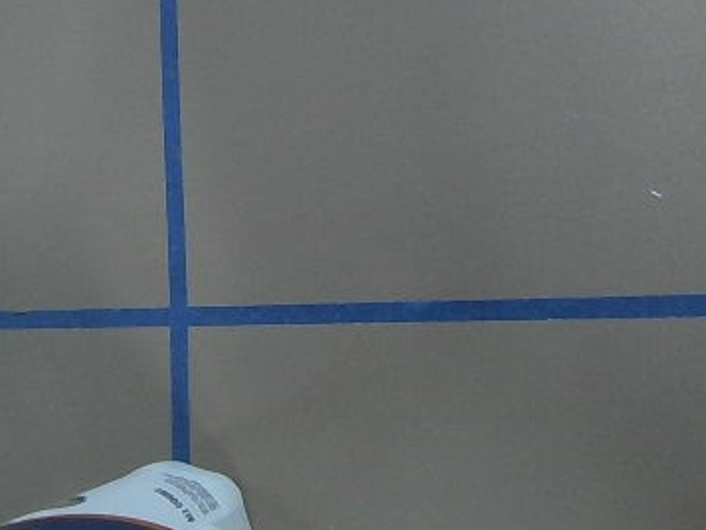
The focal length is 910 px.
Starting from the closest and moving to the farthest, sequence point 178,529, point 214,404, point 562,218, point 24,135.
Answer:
1. point 178,529
2. point 562,218
3. point 214,404
4. point 24,135

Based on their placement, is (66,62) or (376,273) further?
(66,62)

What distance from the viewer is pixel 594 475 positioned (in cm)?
42.9

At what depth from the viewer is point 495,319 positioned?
17.34 inches

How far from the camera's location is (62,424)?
0.491 m

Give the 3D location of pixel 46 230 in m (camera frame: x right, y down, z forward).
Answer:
(-0.171, -0.019, 0.497)

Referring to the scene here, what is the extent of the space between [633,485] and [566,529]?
3.6cm

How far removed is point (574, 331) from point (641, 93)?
114 mm

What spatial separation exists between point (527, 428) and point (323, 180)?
153 mm

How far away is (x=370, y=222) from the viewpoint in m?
0.455

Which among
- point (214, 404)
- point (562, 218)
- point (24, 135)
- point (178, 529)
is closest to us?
point (178, 529)

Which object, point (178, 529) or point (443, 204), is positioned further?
point (443, 204)

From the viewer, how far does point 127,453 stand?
48.2 centimetres

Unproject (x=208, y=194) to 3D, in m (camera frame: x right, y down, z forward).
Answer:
(-0.076, -0.037, 0.476)

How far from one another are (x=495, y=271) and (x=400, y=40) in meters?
0.124

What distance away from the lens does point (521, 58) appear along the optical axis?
44.1 centimetres

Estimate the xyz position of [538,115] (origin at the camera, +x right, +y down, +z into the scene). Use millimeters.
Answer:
(88, -71, 438)

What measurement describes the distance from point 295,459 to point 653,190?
214 millimetres

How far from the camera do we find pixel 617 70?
0.431 metres

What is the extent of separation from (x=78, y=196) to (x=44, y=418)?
123 mm

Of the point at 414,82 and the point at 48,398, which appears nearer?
the point at 414,82

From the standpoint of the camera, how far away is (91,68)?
0.494 metres

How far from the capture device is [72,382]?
491mm
